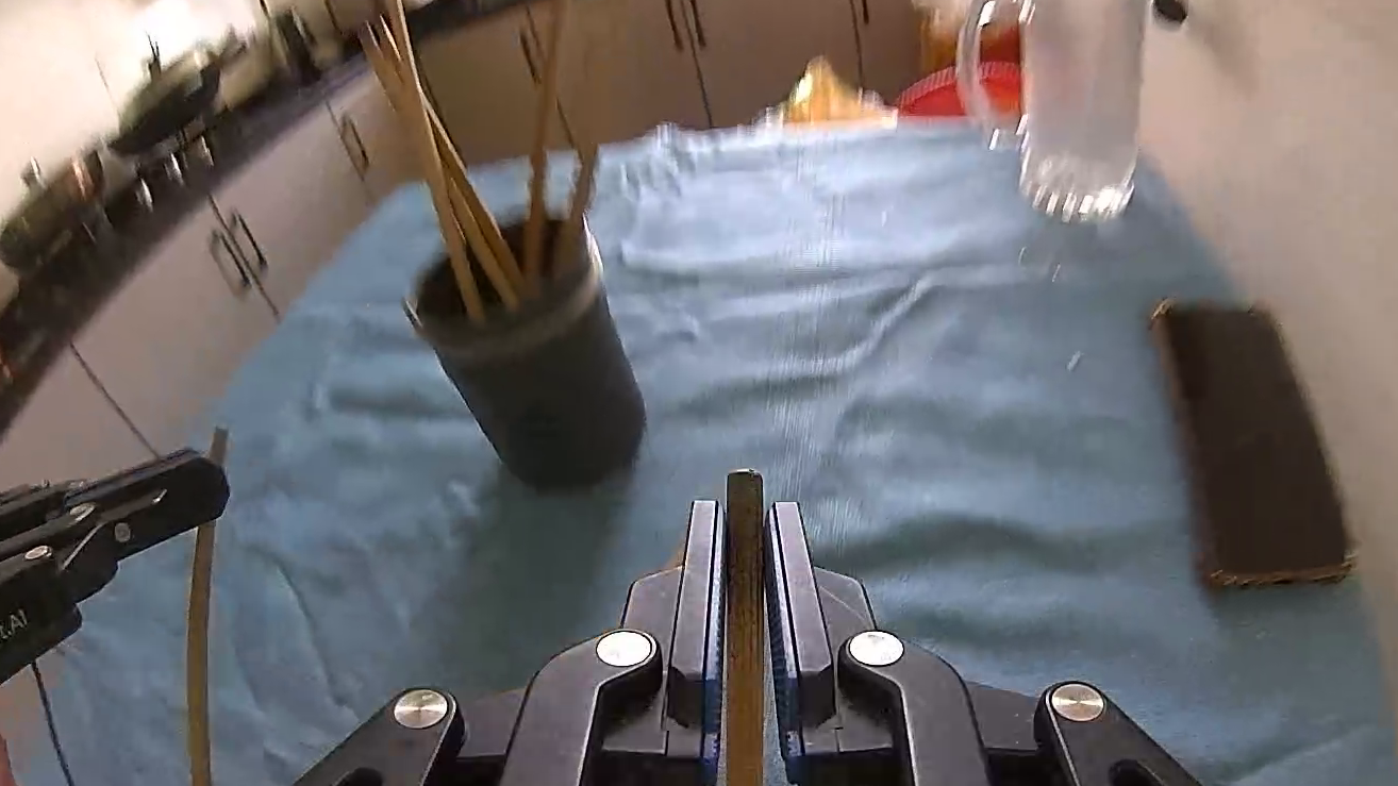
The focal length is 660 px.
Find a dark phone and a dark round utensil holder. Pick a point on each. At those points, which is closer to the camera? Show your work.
Dark phone: pixel (1268, 511), depth ≈ 19.5 cm
Dark round utensil holder: pixel (547, 381), depth ≈ 25.0 cm
Compare the depths: 19.5 < 25.0
Closer to the camera: dark phone
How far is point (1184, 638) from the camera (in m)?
0.18
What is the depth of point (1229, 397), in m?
0.24
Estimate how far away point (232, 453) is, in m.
0.35
